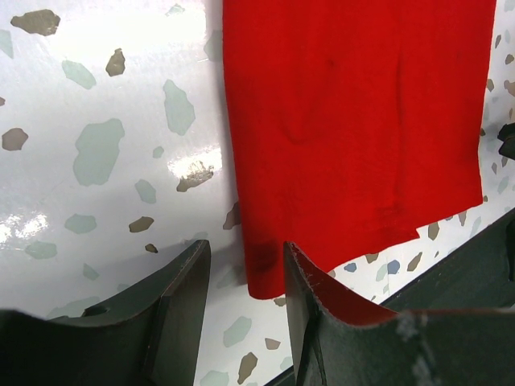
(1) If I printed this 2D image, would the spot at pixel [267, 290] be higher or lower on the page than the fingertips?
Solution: Lower.
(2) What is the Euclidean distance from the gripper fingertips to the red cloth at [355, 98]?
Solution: 10.3 cm.
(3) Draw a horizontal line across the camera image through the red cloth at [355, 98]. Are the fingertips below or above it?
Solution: Below.
